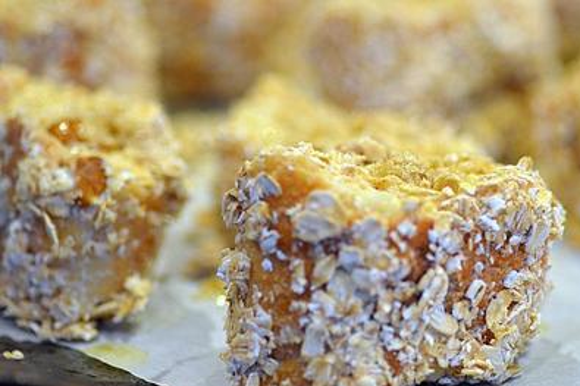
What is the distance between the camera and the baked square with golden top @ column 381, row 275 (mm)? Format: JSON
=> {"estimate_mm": 266}
